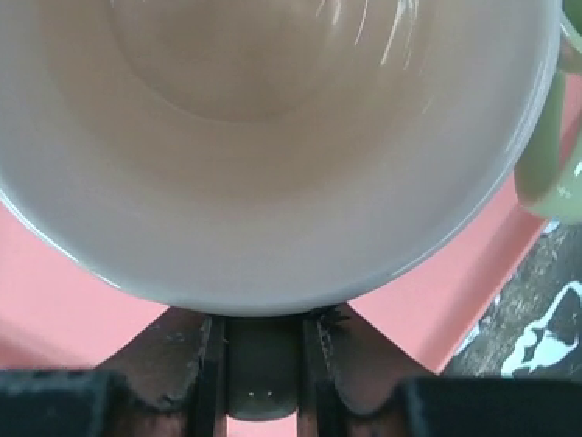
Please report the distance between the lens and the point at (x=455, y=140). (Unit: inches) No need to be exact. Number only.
4
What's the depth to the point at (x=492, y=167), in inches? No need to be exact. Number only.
4
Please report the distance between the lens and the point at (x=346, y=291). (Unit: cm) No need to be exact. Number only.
10
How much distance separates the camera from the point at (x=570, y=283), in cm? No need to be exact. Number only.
25
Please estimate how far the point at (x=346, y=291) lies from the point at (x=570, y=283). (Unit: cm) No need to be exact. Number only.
18
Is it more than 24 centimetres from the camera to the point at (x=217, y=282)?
No
